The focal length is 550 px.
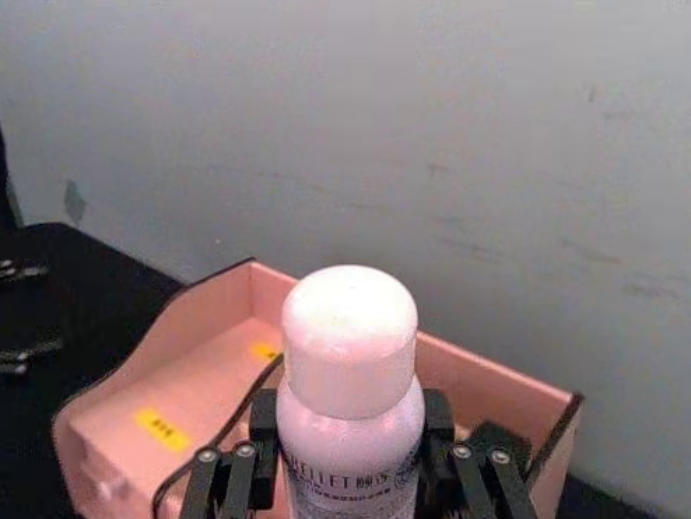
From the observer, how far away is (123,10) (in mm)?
594

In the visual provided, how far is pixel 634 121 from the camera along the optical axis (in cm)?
33.8

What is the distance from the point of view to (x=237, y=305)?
1.541ft

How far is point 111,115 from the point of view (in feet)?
2.251

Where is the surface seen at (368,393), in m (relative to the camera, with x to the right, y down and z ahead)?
(0.005, 0.031, 0.128)

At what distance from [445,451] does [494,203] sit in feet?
0.979

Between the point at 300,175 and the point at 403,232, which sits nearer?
the point at 403,232

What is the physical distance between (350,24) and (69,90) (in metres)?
0.484

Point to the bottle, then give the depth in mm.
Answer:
(350,384), 125 mm

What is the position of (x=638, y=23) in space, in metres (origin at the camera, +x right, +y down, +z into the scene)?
(0.169, -0.137, 0.317)

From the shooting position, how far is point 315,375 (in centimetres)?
12.7

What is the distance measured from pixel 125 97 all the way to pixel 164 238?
18.5 centimetres

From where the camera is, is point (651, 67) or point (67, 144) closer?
point (651, 67)

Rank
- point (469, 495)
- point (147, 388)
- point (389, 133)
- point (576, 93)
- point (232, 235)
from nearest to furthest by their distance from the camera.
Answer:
point (469, 495) < point (576, 93) < point (147, 388) < point (389, 133) < point (232, 235)

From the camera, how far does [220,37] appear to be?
52.0 cm

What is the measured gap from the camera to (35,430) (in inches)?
18.63

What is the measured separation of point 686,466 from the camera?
1.318 ft

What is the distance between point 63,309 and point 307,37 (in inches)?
17.20
